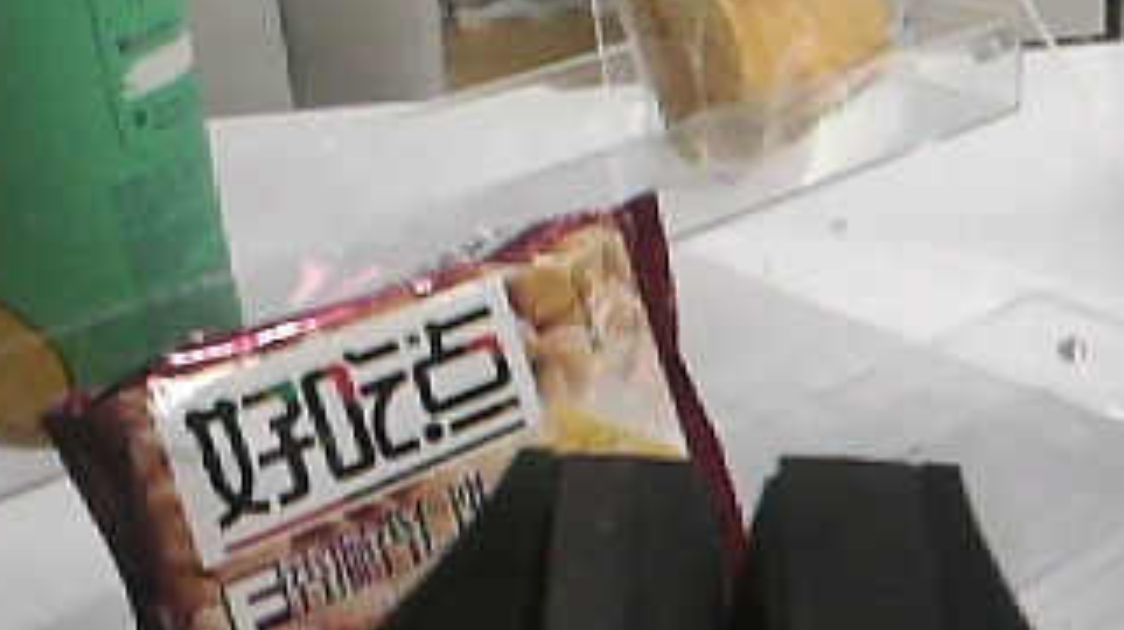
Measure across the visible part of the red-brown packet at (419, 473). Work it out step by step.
True size: about 13.5 cm
Edge pixels: (123, 582), (689, 376)
Apparent size = sqrt((689 - 123)^2 + (582 - 376)^2) = 602 px
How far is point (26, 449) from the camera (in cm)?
36.5
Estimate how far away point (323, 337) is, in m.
0.353
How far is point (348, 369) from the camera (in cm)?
35.4
